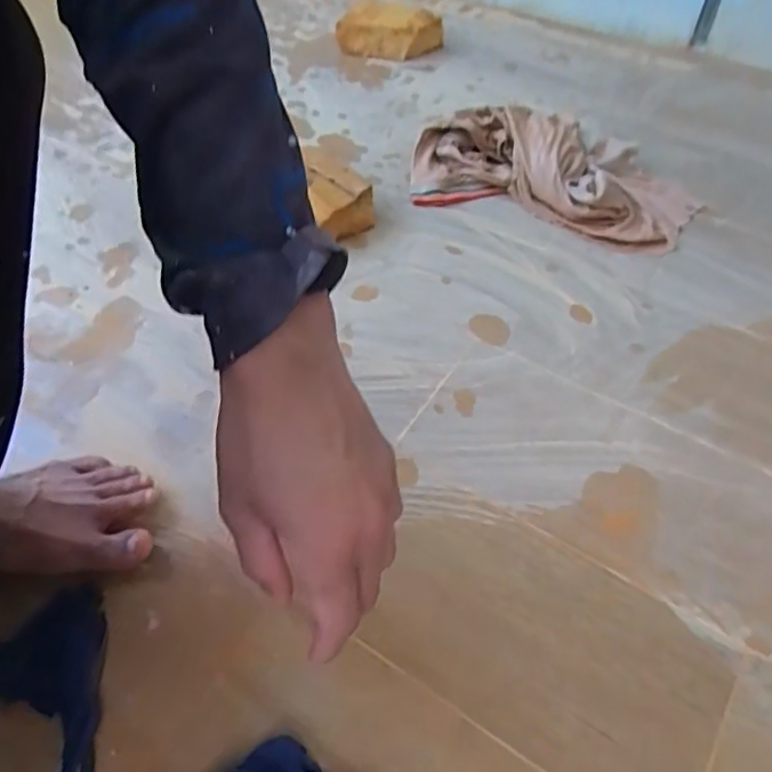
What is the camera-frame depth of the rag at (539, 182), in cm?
76.2
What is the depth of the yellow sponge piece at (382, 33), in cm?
98.2
